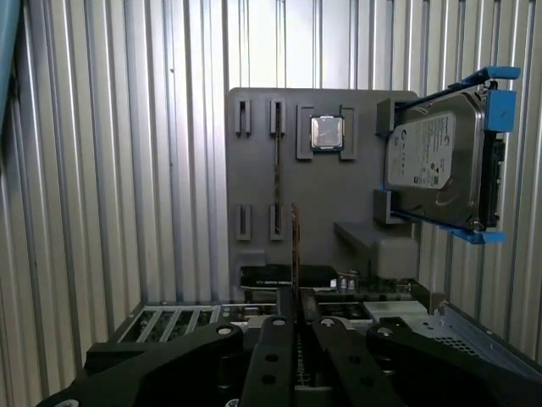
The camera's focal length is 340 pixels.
Can you tell how far the spot at (x=246, y=137) is from the camera (mm)? Format: JSON
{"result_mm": 350}
Give me the depth of the spot at (x=198, y=32). (in mm) Format: JSON
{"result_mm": 345}
Is the spot at (x=499, y=128) at a shallower depth than the spot at (x=87, y=303)? Format: JSON
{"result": true}
What's the camera's distance to the spot at (x=434, y=274) (mm)? Format: JSON
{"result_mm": 394}
What distance is the spot at (x=165, y=259) from the camera at (mm)? Format: JSON
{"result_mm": 372}
What's the distance to the spot at (x=143, y=326) from the camera position (mm)? Format: JSON
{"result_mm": 326}
